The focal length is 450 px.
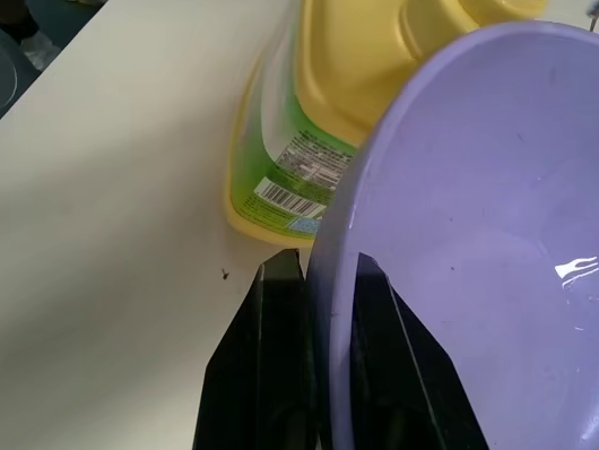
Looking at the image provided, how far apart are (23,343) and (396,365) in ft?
0.67

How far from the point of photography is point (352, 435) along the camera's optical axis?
0.06 meters

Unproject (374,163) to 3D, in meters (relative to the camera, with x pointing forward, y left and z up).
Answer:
(0.072, -0.012, 0.010)

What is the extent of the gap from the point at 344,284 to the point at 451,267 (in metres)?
0.08

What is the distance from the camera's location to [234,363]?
6.3 centimetres

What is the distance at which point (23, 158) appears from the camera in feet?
0.75

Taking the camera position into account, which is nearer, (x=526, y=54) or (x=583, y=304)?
(x=526, y=54)

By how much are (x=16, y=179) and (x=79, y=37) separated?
94 millimetres

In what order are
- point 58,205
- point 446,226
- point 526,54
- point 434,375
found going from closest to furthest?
point 434,375 < point 526,54 < point 446,226 < point 58,205

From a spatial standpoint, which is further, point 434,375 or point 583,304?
point 583,304

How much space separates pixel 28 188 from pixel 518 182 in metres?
0.23

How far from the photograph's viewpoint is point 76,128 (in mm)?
243

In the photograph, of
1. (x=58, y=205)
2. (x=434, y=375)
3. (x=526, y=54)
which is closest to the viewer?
(x=434, y=375)

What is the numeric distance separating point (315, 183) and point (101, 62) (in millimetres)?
171

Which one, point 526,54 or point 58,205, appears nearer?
point 526,54

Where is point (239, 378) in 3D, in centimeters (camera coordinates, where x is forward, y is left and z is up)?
(6.1, 0.8, -2.1)

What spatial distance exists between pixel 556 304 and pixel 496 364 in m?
0.03

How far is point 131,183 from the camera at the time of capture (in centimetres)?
24.5

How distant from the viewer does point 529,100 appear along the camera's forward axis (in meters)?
0.11

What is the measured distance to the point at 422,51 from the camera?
0.12m

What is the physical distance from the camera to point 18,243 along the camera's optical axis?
0.22 meters

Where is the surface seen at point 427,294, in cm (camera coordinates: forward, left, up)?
(12.9, -3.7, -2.0)

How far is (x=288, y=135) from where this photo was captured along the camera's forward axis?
151mm
